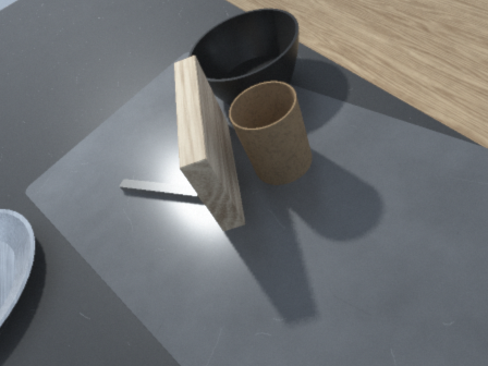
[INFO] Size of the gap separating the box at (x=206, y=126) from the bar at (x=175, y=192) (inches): 0.6 in
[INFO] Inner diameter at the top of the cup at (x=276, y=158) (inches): 2.2 in
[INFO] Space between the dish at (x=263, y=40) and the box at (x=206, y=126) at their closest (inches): 0.2 in
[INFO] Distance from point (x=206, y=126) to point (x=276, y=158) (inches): 2.6 in
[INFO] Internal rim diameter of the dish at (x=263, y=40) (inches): 4.8 in
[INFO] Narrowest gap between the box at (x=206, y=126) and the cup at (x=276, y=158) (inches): 0.7 in
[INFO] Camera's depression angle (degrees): 45 degrees
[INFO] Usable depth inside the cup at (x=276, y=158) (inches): 2.6 in
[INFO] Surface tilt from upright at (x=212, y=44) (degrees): 16 degrees
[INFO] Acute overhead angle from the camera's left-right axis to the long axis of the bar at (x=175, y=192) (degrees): 22 degrees
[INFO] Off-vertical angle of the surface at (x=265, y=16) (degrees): 12 degrees
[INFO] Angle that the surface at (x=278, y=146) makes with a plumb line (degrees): 0 degrees
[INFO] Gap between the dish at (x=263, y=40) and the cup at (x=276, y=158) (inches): 1.8 in
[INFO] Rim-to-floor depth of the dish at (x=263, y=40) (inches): 1.9 in
